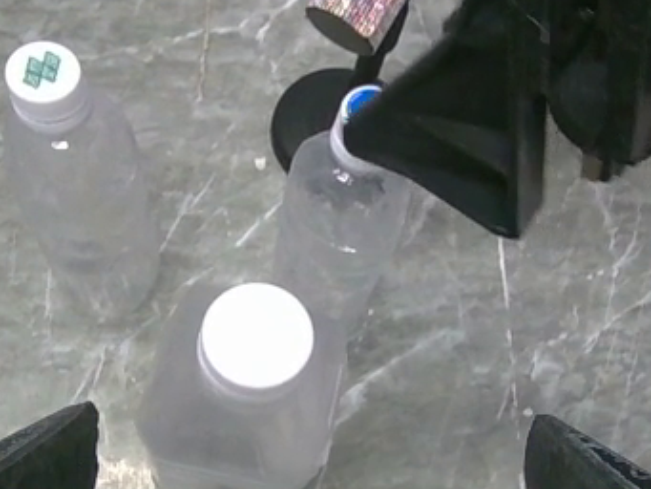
(1) If the image were flipped left-to-right, on which side of the white cap located at [256, 335] would the bottle located at [73, 167] be, left or right?
Solution: Right.
(2) If a level laser beam moves downward across the image from its top, which of the white cap located at [256, 335] or the bottle located at [73, 167] does it cross first?
Solution: The bottle.
(3) Putting the bottle located at [73, 167] into the spot the white cap located at [256, 335] currently occupies means moving it which way in the image, right or left?
Solution: Right.
